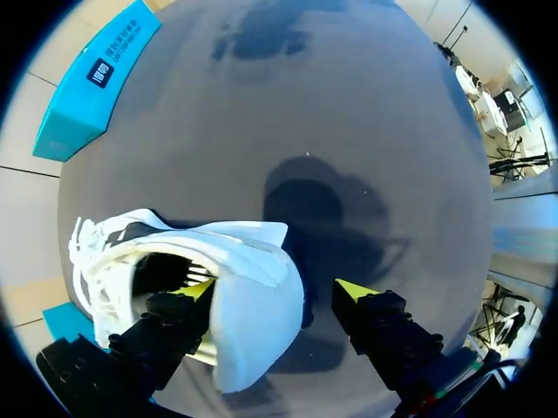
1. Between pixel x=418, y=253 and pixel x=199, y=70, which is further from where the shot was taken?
pixel x=199, y=70
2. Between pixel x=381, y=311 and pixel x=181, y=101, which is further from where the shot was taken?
pixel x=181, y=101
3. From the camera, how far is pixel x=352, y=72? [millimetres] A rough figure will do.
157 mm
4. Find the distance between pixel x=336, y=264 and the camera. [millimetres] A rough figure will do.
155 mm
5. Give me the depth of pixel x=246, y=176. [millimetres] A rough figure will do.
166 mm
